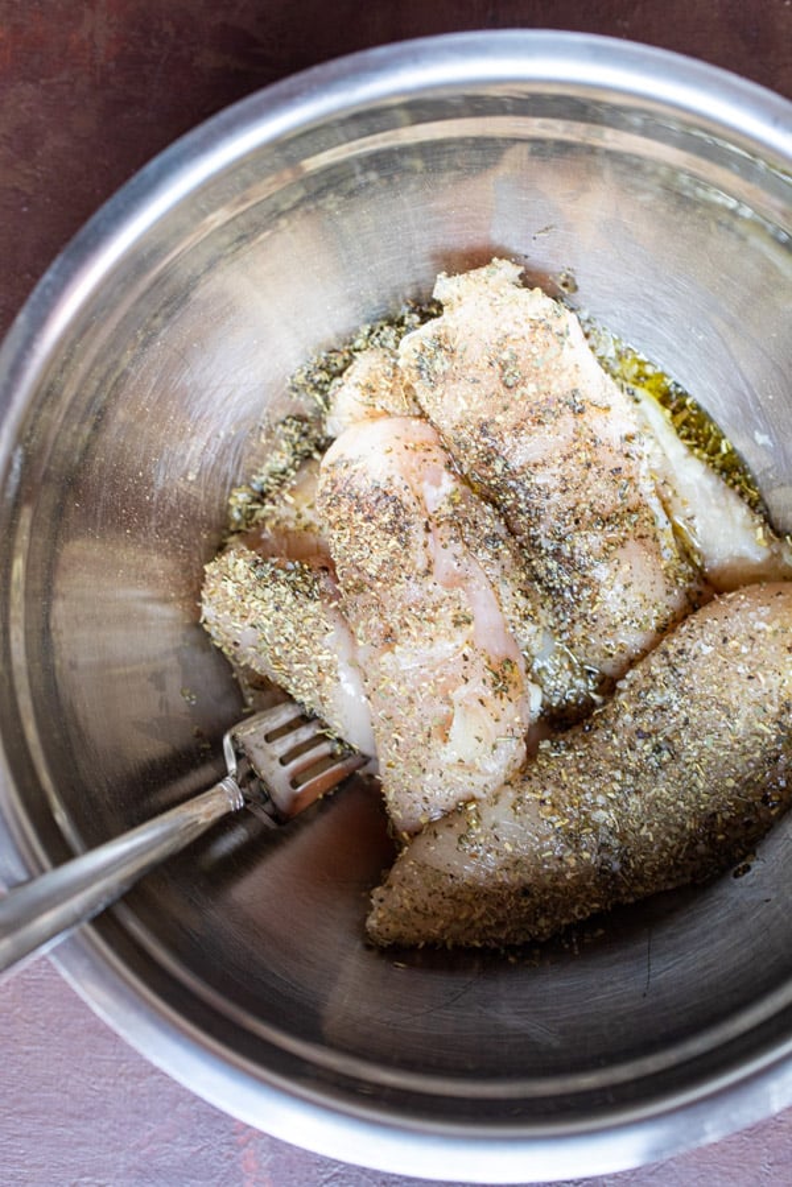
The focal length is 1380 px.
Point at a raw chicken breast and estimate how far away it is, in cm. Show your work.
Position in the image: (555, 462)
Endpoints: (444, 276), (654, 644)
Size in the image = sqrt((654 - 444)**2 + (644 - 276)**2) = 424 px
Actual size ~ 11.5 cm
Depth = focal length * actual size / size in the image = 1380 * 11.5 / 424 = 37.4 cm
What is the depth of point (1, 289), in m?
0.397
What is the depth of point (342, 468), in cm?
37.3
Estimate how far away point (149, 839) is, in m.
0.327
